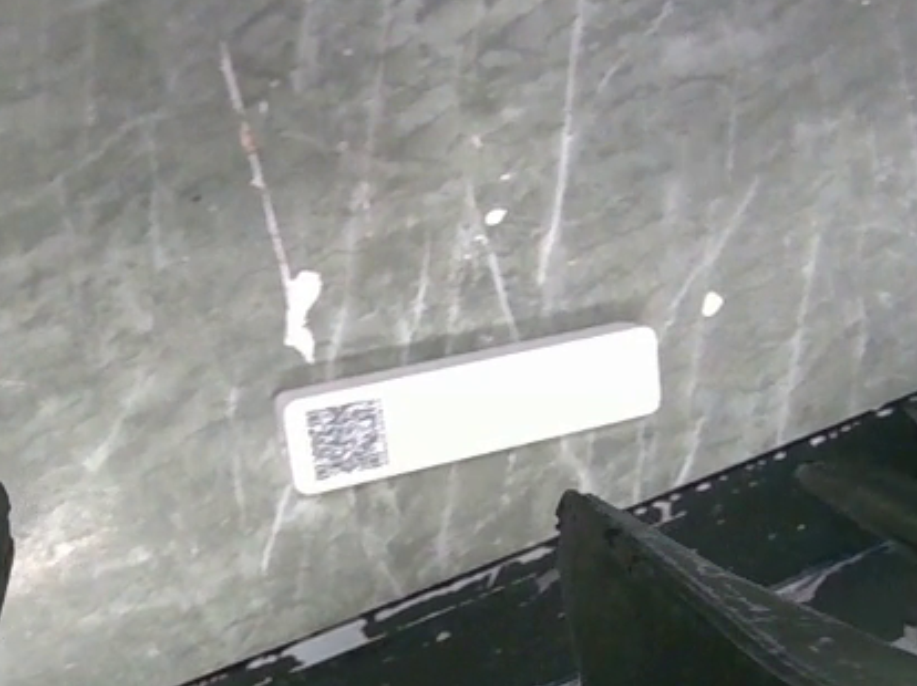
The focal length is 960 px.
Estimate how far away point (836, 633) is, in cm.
9.0
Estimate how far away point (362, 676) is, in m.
0.379
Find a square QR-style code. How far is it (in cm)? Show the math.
Position in the image: (342, 439)
Opposite edges: (311, 446), (383, 433)
Span in pixels = √((383 − 311)² + (446 − 433)²) = 73 px
Actual span ≈ 2.6 cm
Depth = focal length × actual span / span in pixels = 960 × 2.6 / 73 = 34.2 cm
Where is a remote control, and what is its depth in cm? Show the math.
Position in the image: (475, 403)
Opposite edges: (462, 356), (484, 455)
Span in pixels = √((484 − 462)² + (455 − 356)²) = 101 px
Actual span ≈ 3.8 cm
Depth = focal length × actual span / span in pixels = 960 × 3.8 / 101 = 36.1 cm
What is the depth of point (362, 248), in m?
0.350
